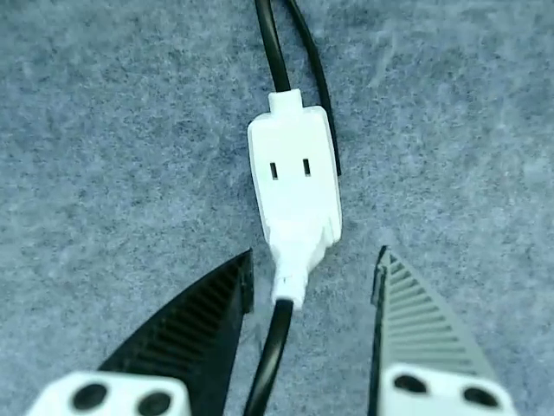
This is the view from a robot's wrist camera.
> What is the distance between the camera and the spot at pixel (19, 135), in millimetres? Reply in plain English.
The spot at pixel (19, 135) sits 155 mm from the camera.
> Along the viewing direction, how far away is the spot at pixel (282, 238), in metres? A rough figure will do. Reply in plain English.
The distance between the lens and the spot at pixel (282, 238) is 0.12 m.
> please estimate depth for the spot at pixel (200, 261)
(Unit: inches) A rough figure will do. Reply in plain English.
The camera is separated from the spot at pixel (200, 261) by 7 in.
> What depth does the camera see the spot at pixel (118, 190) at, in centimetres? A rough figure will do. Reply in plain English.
From the lens, the spot at pixel (118, 190) is about 16 cm away.
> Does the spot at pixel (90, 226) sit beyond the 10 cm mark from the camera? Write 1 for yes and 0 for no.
1
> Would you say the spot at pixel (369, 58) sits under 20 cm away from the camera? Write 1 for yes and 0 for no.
1
